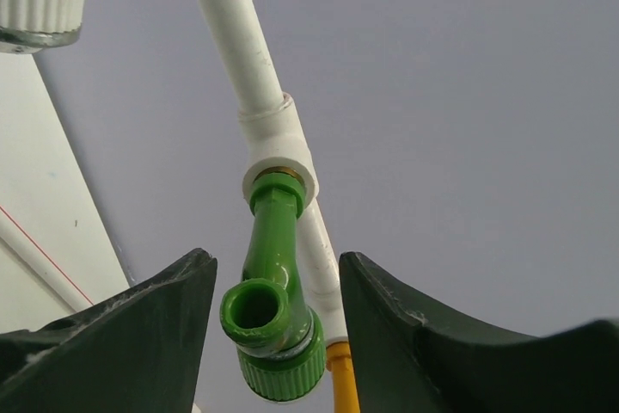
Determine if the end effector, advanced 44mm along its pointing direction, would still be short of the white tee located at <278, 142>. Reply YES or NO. YES
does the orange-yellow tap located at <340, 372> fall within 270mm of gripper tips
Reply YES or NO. YES
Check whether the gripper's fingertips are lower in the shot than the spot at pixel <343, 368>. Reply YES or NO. NO
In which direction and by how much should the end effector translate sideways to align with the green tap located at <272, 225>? 2mm to the left
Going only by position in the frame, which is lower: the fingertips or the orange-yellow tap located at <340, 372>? the orange-yellow tap located at <340, 372>
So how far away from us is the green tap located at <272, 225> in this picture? 153mm
